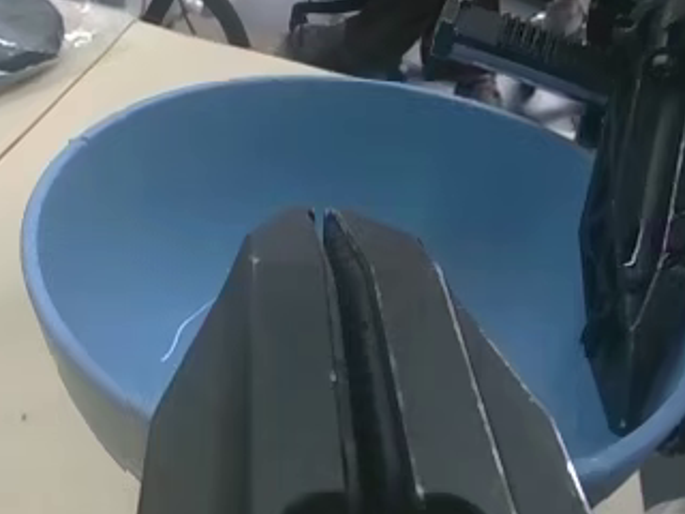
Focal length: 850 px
nearer item, the point at column 675, row 277 vs the point at column 390, row 414	the point at column 390, row 414
nearer item, the point at column 615, row 281 vs the point at column 125, row 56	the point at column 615, row 281
nearer item, the point at column 24, row 1 vs the point at column 157, row 512	the point at column 157, row 512
camera depth of the point at column 227, row 322	71mm
line length the point at column 24, row 1 to the point at column 227, row 322	590mm
